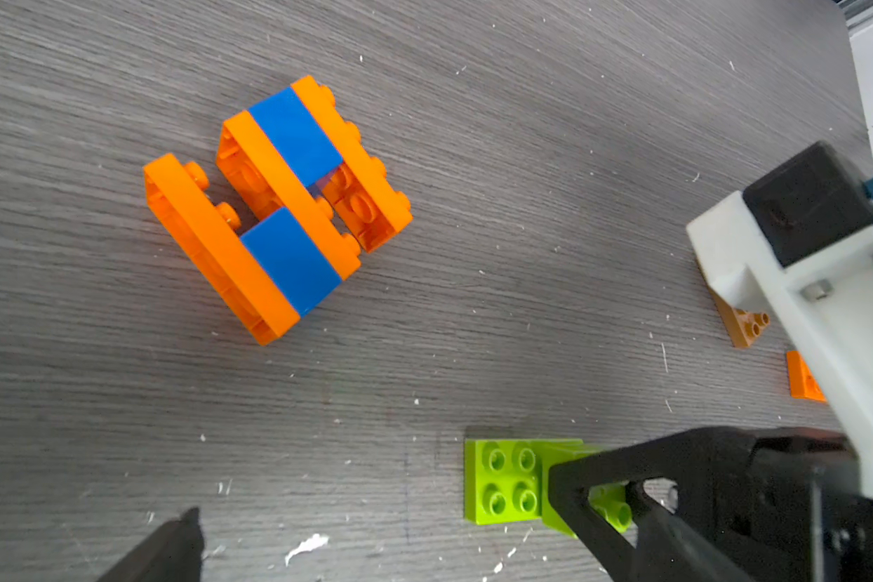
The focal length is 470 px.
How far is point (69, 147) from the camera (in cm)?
16.2
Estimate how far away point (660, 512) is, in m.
0.09
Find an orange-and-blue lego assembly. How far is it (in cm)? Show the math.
Pixel: (294, 161)
Endpoints: (223, 128), (343, 280)
Span in the image = sqrt((343 - 223)**2 + (280 - 128)**2) = 194 px
True span ~ 6.3 cm
Depth = focal length * true span / span in the image = 470 * 6.3 / 194 = 15.3 cm
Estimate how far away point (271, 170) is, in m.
0.16
